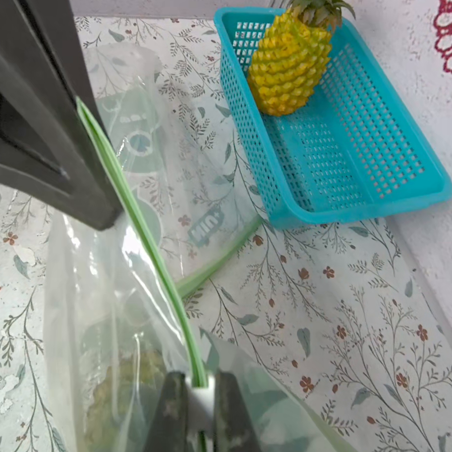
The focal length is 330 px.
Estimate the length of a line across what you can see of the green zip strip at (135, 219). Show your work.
Actual size ≈ 8.6 cm
Edge pixels: (89, 110), (206, 386)
Size in pixels = √((206 - 89)² + (386 - 110)²) = 300 px
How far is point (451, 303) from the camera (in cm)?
50.1
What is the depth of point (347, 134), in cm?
58.6
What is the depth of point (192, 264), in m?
0.429
